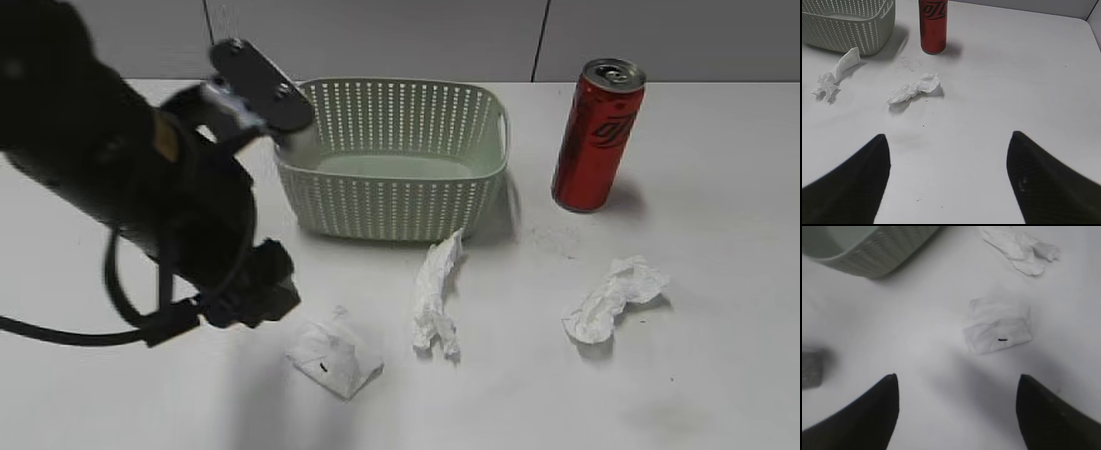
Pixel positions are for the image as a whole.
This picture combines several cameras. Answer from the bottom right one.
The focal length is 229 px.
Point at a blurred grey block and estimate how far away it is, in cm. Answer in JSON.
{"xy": [811, 368], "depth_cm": 22.9}
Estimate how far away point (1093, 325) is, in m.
0.233
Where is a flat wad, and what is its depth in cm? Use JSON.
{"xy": [998, 326], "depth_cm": 23.4}
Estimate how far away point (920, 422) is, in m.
0.225
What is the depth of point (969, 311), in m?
0.240
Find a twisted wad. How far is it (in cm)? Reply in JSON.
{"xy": [1020, 249], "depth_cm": 24.0}
